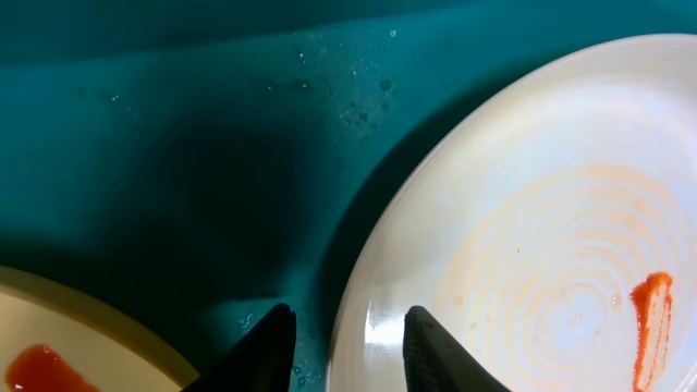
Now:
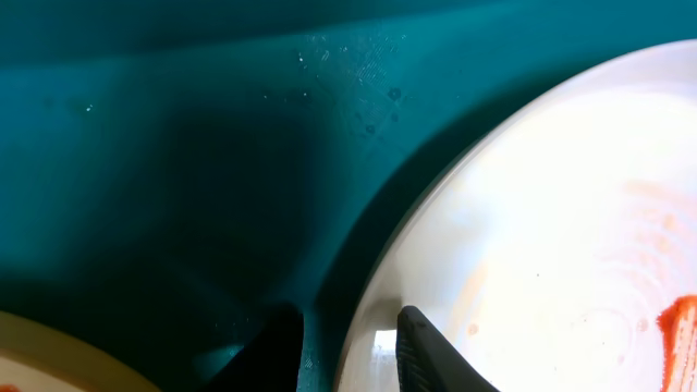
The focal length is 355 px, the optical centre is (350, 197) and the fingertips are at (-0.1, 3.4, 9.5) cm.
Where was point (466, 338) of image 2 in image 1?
[452, 309]
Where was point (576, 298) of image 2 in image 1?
[554, 274]
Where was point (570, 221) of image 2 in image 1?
[546, 201]
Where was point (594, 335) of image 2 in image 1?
[571, 309]
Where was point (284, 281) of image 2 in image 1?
[280, 269]
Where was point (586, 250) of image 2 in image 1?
[562, 229]
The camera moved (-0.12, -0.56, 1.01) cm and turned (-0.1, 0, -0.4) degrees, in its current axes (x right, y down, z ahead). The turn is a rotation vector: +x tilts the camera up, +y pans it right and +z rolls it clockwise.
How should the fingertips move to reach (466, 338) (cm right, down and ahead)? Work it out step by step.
In image 1: (452, 309)
Lens distortion: small
With the camera's turn undone = (452, 309) rotated by (0.1, 0, 0.4) degrees = (451, 309)
Shift in y = 309 - 338 = -29 px
Pixels from centre = 309 - 197 = 112 px
Depth = (focal length * move down - pixels from centre * move ahead) / shift = (355 * (-0.56) - 112 * 1.01) / (-29) = (-198.8 - 113.12) / (-29) = -311.92 / (-29) = 10.8 cm
Right of the camera = (x - centre x) * depth / focal length = (466 - 350) * 10.8 / 355 = 3.5 cm
Down from the camera = (y - centre y) * depth / focal length = (338 - 197) * 10.8 / 355 = 4.3 cm
Offset = (right, down, depth) - fingertips = (3.5, 4.3, 10.8) - (-0.1, 3.4, 9.5) = (3.6, 0.9, 1.3) cm
Between the fingers? maybe
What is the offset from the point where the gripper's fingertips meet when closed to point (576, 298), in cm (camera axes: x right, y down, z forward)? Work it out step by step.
In image 1: (554, 274)
Lens distortion: small
With the camera's turn undone = (554, 274) rotated by (0.1, 0, 0.4) degrees = (553, 275)
Shift in x = 553 - 576 = -23 px
Pixels from centre = 553 - 350 = 203 px
Depth = (focal length * move right - pixels from centre * move ahead) / shift = (355 * (-0.12) - 203 * 1.01) / (-23) = (-42.6 - 205.03) / (-23) = -247.63 / (-23) = 10.8 cm
Right of the camera = (x - centre x) * depth / focal length = (576 - 350) * 10.8 / 355 = 6.9 cm
Down from the camera = (y - centre y) * depth / focal length = (298 - 197) * 10.8 / 355 = 3.1 cm
Offset = (right, down, depth) - fingertips = (6.9, 3.1, 10.8) - (-0.1, 3.4, 9.5) = (7.0, -0.3, 1.3) cm
Between the fingers? no
